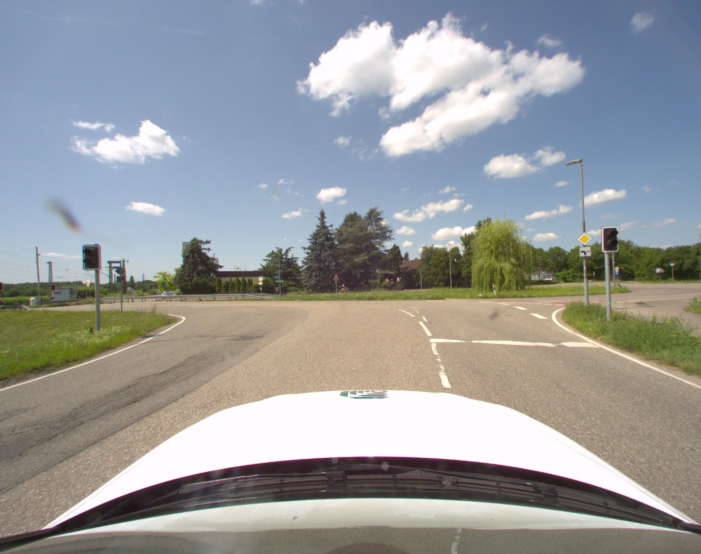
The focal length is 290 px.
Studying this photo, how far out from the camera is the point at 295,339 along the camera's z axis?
7.86m

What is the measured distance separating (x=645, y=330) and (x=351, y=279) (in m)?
49.5

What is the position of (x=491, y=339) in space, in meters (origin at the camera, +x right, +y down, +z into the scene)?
(3.48, 1.53, 7.06)

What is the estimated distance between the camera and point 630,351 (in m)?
5.67

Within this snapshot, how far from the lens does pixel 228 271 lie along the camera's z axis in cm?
5336

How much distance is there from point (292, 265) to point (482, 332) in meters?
70.3

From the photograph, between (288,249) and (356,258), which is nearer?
(356,258)

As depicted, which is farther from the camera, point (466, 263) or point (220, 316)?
point (466, 263)

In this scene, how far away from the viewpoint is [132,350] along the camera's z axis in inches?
294

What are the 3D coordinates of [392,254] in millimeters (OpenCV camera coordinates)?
(9926, -5188, 67366)

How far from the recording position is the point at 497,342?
6.81 m

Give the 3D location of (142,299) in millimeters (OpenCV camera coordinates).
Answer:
(-25960, 2756, 37250)

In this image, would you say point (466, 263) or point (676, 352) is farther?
point (466, 263)

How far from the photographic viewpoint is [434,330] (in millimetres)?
8485

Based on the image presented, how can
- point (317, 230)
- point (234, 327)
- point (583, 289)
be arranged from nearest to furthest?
point (234, 327)
point (583, 289)
point (317, 230)

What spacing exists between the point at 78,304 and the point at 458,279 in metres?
60.8

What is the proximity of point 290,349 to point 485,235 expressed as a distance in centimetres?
3534

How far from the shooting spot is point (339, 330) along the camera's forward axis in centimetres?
896

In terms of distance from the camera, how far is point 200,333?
9.56 m

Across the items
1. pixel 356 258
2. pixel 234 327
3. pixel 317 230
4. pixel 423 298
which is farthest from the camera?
pixel 356 258

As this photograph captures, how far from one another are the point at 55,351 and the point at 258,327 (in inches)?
195

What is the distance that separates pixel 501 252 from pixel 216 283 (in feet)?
136

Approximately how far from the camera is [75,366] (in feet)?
19.9
